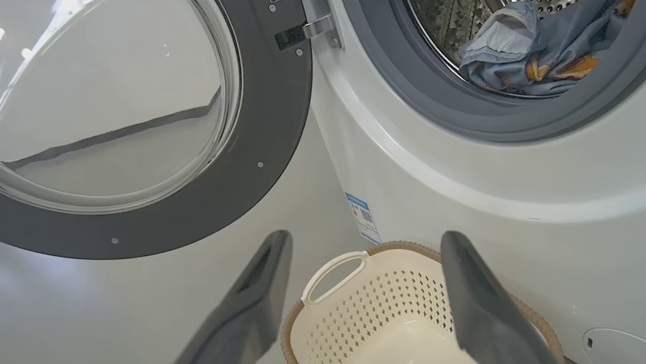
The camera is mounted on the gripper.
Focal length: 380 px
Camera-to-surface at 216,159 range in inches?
17.6 in
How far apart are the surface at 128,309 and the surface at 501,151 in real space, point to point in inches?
29.0 in
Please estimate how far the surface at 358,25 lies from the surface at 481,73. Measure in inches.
5.6 in
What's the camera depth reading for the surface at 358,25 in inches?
16.0 in
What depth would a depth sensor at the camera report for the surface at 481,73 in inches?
14.7 in
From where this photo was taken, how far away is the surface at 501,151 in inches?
13.3 in
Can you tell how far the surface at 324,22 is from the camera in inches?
17.0 in
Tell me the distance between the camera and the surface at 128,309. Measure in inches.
29.5 in
